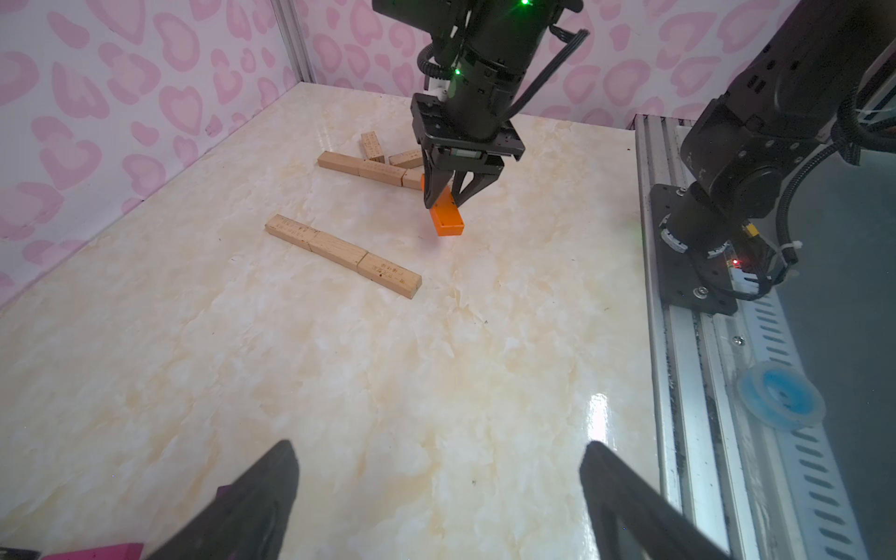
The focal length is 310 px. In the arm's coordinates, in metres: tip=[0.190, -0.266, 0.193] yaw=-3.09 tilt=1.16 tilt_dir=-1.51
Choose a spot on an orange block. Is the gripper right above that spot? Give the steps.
Orange block: at (449, 218)
Going straight down, the gripper lands at: (445, 515)
Offset right in the picture ~ 0.008 m
Offset up in the picture ~ 0.253 m
Picture right, in the arm's axes = (cos(yaw), sin(yaw)) = (cos(-3.09), sin(-3.09)) = (-0.999, -0.052)
Picture up, in the arm's axes = (-sin(yaw), cos(yaw)) = (0.052, -0.999)
Move = offset right * picture right + offset up * picture up = 0.008 * (-0.999, -0.052) + 0.253 * (0.052, -0.999) = (0.005, -0.253) m
Target = tip + move = (0.190, -0.266) + (0.005, -0.253) = (0.195, -0.519) m
Distance to move = sqrt(0.005**2 + (-0.253)**2) = 0.253 m
Lined up (within 0.02 m)? 0.253 >= 0.02, so no
